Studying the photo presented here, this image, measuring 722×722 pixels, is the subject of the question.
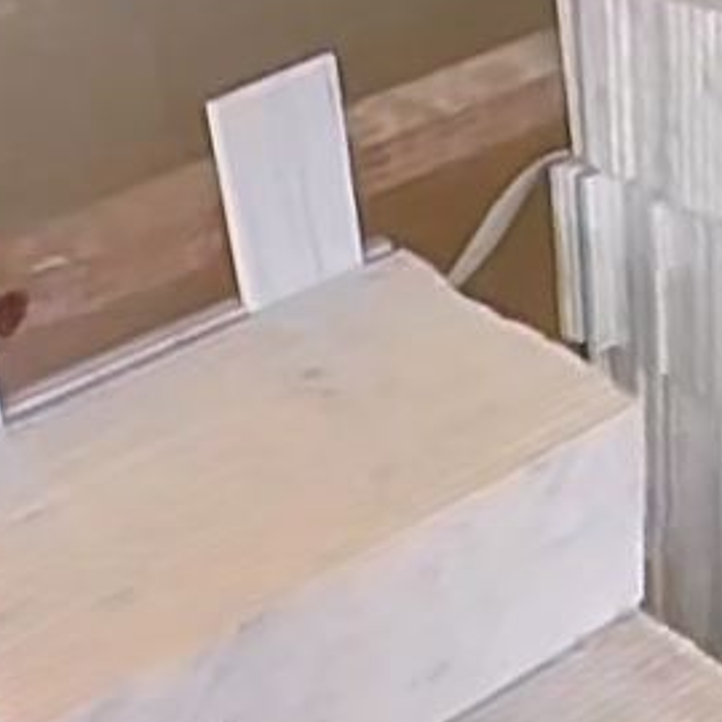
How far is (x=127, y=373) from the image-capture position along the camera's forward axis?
3.781ft

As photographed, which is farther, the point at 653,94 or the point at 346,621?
the point at 653,94

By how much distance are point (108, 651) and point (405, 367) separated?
29.5cm

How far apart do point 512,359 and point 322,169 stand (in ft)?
0.632

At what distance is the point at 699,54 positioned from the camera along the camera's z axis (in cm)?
124.1

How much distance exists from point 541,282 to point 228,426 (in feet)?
1.362

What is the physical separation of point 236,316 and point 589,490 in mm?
274

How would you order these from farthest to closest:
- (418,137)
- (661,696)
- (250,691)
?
1. (418,137)
2. (661,696)
3. (250,691)

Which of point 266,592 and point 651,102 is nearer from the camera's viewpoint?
point 266,592

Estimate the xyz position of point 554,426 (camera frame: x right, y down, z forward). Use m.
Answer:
(0.117, 0.040, 1.052)

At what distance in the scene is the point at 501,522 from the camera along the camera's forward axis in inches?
41.44

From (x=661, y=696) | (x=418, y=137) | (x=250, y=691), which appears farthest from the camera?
(x=418, y=137)

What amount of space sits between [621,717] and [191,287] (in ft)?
1.314

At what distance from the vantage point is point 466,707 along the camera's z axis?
3.517 ft

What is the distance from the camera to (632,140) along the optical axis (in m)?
1.318

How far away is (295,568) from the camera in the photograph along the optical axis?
3.258 ft

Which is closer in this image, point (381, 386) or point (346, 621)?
point (346, 621)

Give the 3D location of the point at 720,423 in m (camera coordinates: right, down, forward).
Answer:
(0.277, 0.050, 1.352)

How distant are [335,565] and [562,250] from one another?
1.615 feet

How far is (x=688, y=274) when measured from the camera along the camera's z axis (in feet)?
4.352

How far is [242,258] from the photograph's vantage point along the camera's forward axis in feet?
3.845

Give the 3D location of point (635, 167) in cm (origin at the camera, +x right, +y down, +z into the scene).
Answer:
(20.4, -14.4, 132.6)

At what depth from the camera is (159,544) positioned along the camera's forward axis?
3.338 ft
